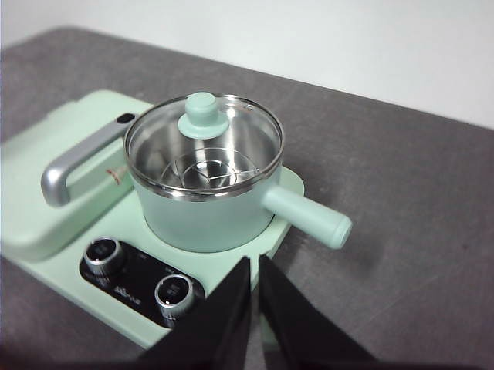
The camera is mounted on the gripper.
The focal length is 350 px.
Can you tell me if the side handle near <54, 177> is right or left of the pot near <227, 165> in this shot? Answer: left
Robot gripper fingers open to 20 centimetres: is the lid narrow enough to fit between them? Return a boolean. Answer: true
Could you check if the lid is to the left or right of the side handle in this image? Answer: right
